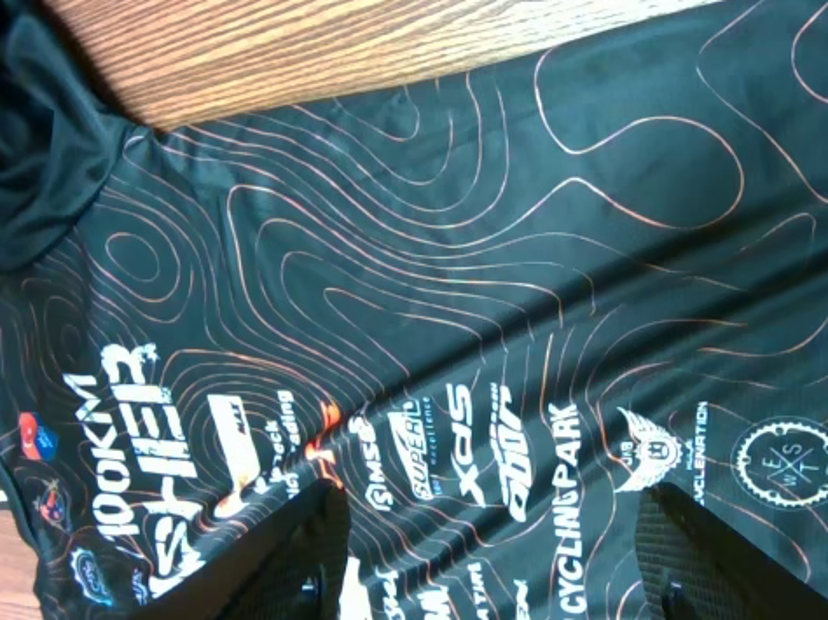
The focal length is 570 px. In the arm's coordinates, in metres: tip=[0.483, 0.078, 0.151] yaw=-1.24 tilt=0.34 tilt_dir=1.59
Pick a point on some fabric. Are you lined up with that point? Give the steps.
Fabric: at (622, 262)
Spot straight below the gripper: (612, 272)
Error right in the image ≈ 0.004 m
Error up in the image ≈ 0.005 m
Image right, in the arm's axes = (cos(yaw), sin(yaw)) = (cos(-1.24), sin(-1.24)) = (0.325, -0.946)
Image up, in the arm's axes = (-sin(yaw), cos(yaw)) = (0.946, 0.325)
Move = error right × image right + error up × image up = 0.004 × (0.325, -0.946) + 0.005 × (0.946, 0.325) = (0.006, -0.002) m
New position = tip + move = (0.483, 0.078) + (0.006, -0.002) = (0.489, 0.076) m
Length of the move = √(0.006² + (-0.002)²) = 0.006 m
Lined up (within 0.02 m)? 0.006 < 0.02, so yes
